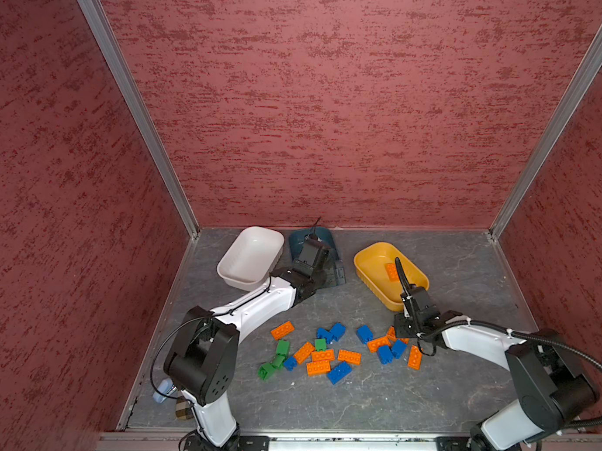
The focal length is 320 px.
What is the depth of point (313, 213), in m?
1.216
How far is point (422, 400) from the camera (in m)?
0.842
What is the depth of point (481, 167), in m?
1.050
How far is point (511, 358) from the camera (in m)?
0.486
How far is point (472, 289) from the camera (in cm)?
106.7
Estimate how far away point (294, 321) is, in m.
0.991
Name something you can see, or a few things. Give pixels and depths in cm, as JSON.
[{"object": "blue lego right of centre", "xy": [364, 332], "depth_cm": 97.4}, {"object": "green lego", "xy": [265, 370], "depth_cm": 86.3}, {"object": "green lego", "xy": [276, 363], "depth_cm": 89.1}, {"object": "orange lego", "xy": [354, 358], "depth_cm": 90.2}, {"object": "orange lego", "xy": [313, 369], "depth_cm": 87.3}, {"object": "large blue lego", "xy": [336, 375], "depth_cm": 86.6}]
